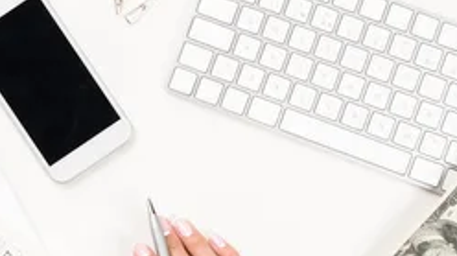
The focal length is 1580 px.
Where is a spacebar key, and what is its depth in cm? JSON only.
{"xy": [345, 142], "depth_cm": 111.3}
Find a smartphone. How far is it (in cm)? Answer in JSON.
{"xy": [43, 78], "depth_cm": 111.3}
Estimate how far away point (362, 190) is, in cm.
111.7
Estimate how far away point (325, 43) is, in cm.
112.1
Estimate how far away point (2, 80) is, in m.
1.116
